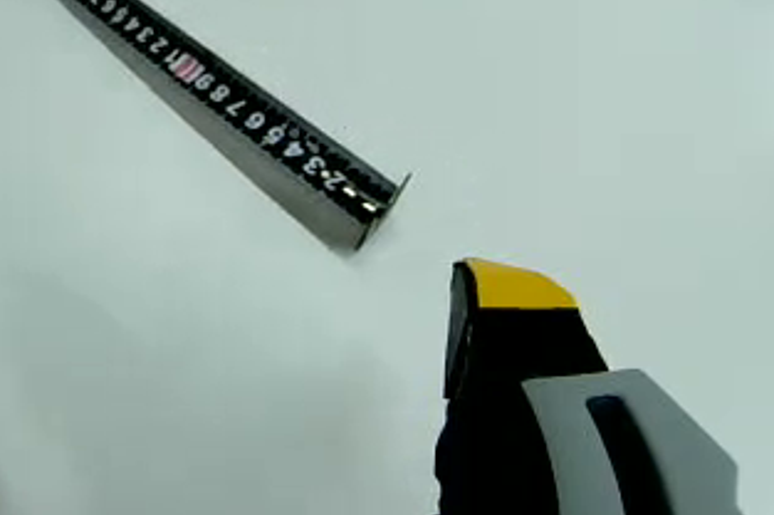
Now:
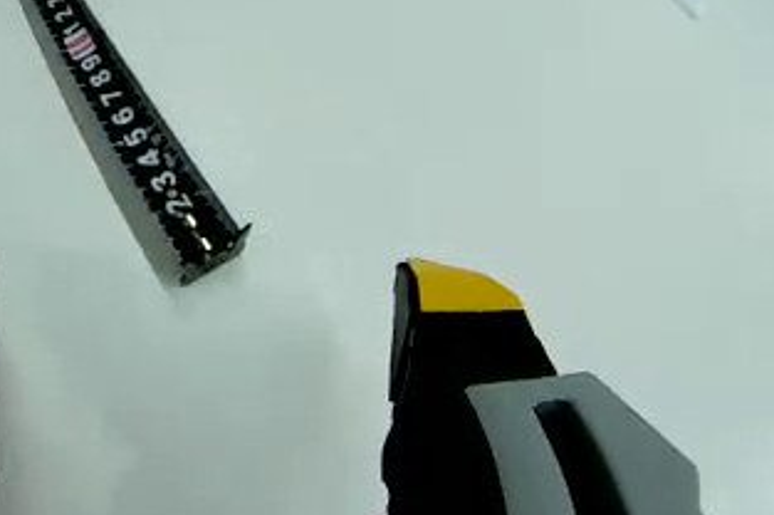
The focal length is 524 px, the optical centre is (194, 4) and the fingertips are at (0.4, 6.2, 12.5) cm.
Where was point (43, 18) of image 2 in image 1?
[139, 53]
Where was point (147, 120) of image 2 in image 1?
[280, 118]
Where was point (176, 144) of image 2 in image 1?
[315, 133]
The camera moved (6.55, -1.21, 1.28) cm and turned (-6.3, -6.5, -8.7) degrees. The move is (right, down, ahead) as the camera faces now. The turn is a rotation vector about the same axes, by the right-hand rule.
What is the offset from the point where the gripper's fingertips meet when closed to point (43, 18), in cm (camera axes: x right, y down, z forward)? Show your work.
Same point in image 1: (139, 53)
Lens distortion: small
Without the rotation = (139, 53) rotated by (6.3, 6.5, 8.7) degrees = (196, -9)
Shift in x = 196 - 43 = 153 px
Pixels from centre = 196 - 194 = 2 px
Depth = (focal length * move right - pixels from centre * move ahead) / shift = (524 * 6.55 - 2 * 1.28) / 153 = (3432.2 - 2.56) / 153 = 3429.64 / 153 = 22.4 cm
Right of the camera = (x - centre x) * depth / focal length = (43 - 194) * 22.4 / 524 = -6.5 cm
Down from the camera = (y - centre y) * depth / focal length = (18 - 4) * 22.4 / 524 = 0.6 cm
From the fingertips = (right, down, depth) - fingertips = (-6.5, 0.6, 22.4) - (0.4, 6.2, 12.5) = (-6.9, -5.6, 9.9) cm
Between the fingers? no
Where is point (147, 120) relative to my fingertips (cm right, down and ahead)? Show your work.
Same point in image 1: (280, 118)
Lens distortion: small
Without the rotation = (280, 118) rotated by (6.3, 6.5, 8.7) degrees = (326, 77)
Shift in x = 326 - 147 = 179 px
Pixels from centre = 326 - 194 = 132 px
Depth = (focal length * move right - pixels from centre * move ahead) / shift = (524 * 6.55 - 132 * 1.28) / 179 = (3432.2 - 168.96) / 179 = 3263.24 / 179 = 18.2 cm
Right of the camera = (x - centre x) * depth / focal length = (147 - 194) * 18.2 / 524 = -1.6 cm
Down from the camera = (y - centre y) * depth / focal length = (120 - 4) * 18.2 / 524 = 4.0 cm
From the fingertips = (right, down, depth) - fingertips = (-1.6, 4.0, 18.2) - (0.4, 6.2, 12.5) = (-2.0, -2.2, 5.7) cm
Between the fingers? no
